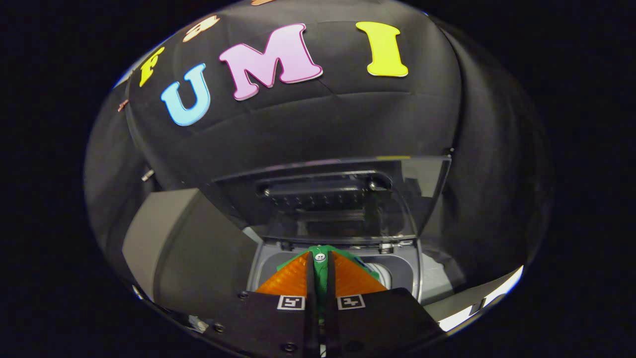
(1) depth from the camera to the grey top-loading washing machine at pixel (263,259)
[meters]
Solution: 0.329 meters.
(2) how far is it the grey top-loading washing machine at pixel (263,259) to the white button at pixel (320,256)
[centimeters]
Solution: 27.2 centimeters.
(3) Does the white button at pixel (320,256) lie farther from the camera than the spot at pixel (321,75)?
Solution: No.
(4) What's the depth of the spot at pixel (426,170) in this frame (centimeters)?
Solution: 18.3 centimeters.
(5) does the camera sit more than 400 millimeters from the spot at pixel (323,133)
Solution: Yes.
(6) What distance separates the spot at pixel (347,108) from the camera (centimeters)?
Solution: 54.7 centimeters.
